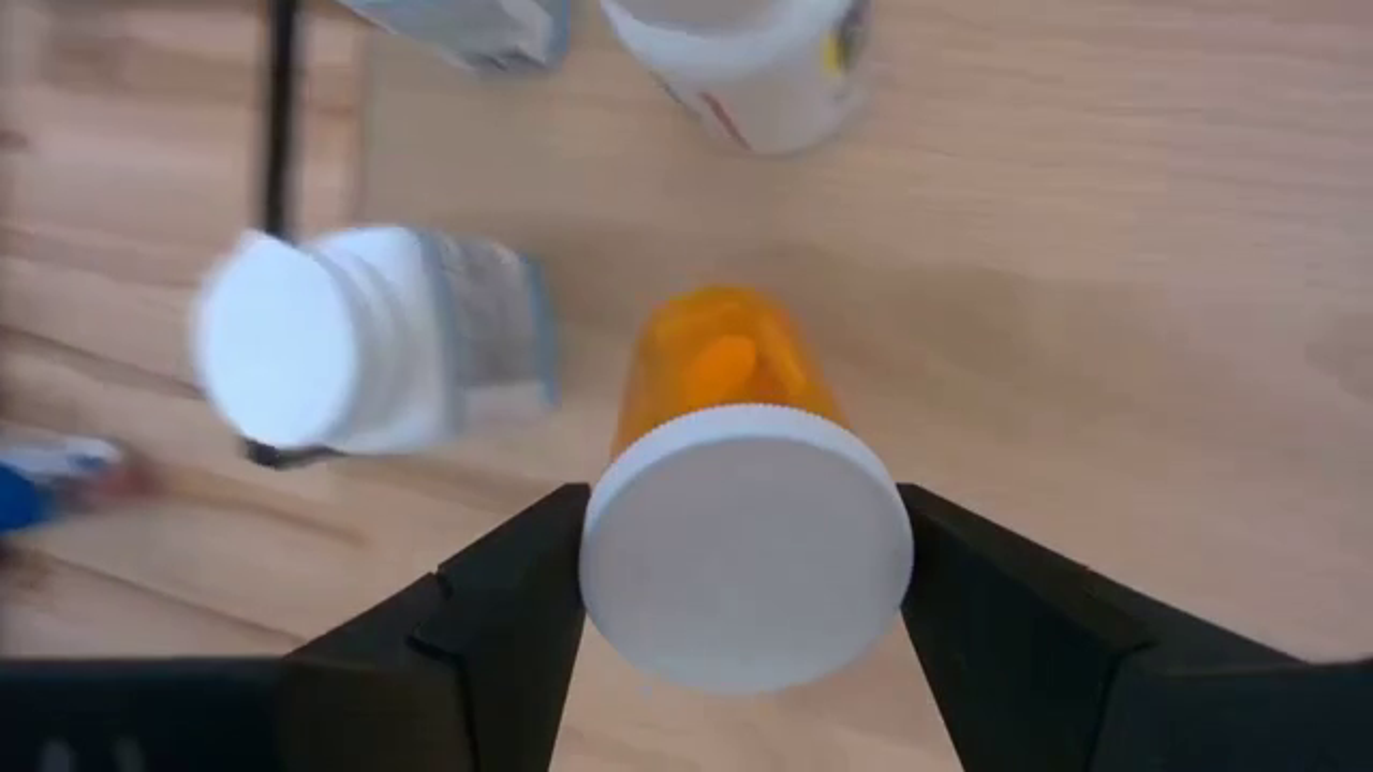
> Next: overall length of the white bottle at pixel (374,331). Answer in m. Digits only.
0.086
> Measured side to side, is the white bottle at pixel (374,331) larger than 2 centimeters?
yes
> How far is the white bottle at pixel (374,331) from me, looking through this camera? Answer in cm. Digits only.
13.1
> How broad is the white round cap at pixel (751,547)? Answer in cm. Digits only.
4.3
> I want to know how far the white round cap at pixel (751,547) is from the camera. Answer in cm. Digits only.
9.1
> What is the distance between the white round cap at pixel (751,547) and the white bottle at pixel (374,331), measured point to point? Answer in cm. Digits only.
8.4
